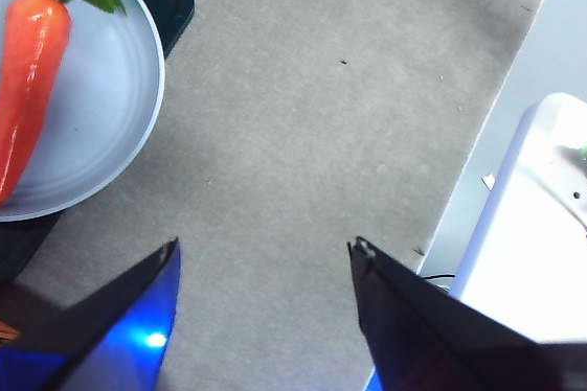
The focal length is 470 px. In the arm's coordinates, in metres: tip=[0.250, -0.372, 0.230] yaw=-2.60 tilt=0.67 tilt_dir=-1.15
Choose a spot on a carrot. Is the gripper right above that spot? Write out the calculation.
Carrot: pixel (37, 26)
Where the gripper would land: (239, 286)
Gap right in the picture ≈ -0.138 m
Gap up in the picture ≈ 0.163 m
Picture right, in the arm's axes = (cos(yaw), sin(yaw)) = (cos(-2.60), sin(-2.60)) = (-0.857, -0.516)
Picture up, in the arm's axes = (-sin(yaw), cos(yaw)) = (0.516, -0.857)
Move = gap right · picture right + gap up · picture up = -0.138 · (-0.857, -0.516) + 0.163 · (0.516, -0.857) = (0.202, -0.068) m
New position = tip + move = (0.250, -0.372) + (0.202, -0.068) = (0.452, -0.440) m
Length of the move = √(0.202² + (-0.068)²) = 0.213 m
Lined up (within 0.02 m)? 0.213 ≥ 0.02, so no
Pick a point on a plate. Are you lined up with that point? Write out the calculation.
Plate: pixel (105, 105)
Where the gripper would land: (239, 286)
Gap right in the picture ≈ -0.100 m
Gap up in the picture ≈ 0.127 m
Picture right, in the arm's axes = (cos(yaw), sin(yaw)) = (cos(-2.60), sin(-2.60)) = (-0.857, -0.516)
Picture up, in the arm's axes = (-sin(yaw), cos(yaw)) = (0.516, -0.857)
Move = gap right · picture right + gap up · picture up = -0.100 · (-0.857, -0.516) + 0.127 · (0.516, -0.857) = (0.151, -0.057) m
New position = tip + move = (0.250, -0.372) + (0.151, -0.057) = (0.401, -0.429) m
Length of the move = √(0.151² + (-0.057)²) = 0.161 m
Lined up (within 0.02 m)? 0.161 ≥ 0.02, so no
